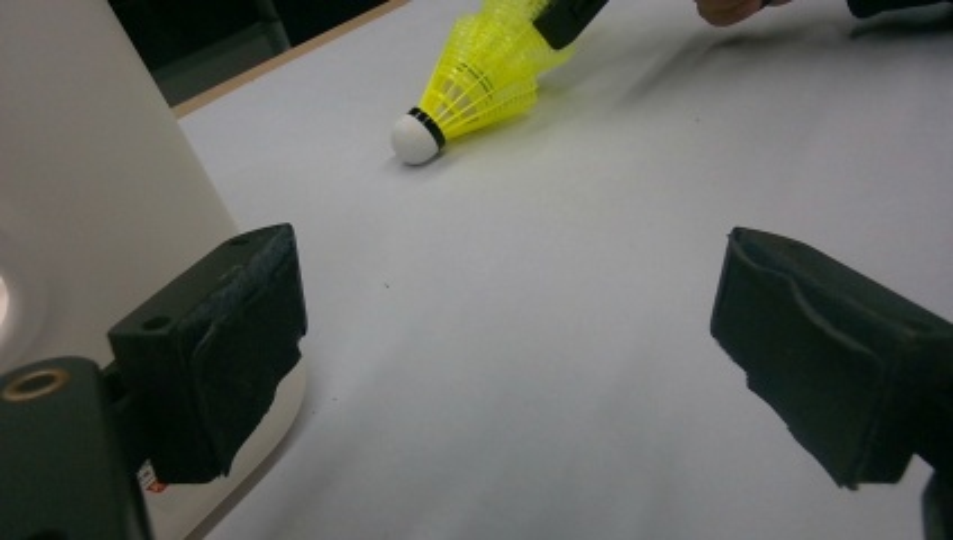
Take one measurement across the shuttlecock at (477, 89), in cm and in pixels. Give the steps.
Physical size ≈ 5.5 cm
Endpoints: (450, 34), (494, 122)
Size in pixels = sqrt((494 - 450)^2 + (122 - 34)^2) = 98 px
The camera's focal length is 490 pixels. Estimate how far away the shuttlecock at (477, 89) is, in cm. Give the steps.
Distance from the camera = focal length * physical size / size in pixels = 490 * 5.5 / 98 = 27.5 cm
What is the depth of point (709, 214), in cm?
20.9
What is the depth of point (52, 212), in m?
0.096
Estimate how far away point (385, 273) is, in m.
0.214
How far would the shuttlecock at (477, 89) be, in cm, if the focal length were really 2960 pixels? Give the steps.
Distance from the camera = focal length * physical size / size in pixels = 2960 * 5.5 / 98 = 166.1 cm
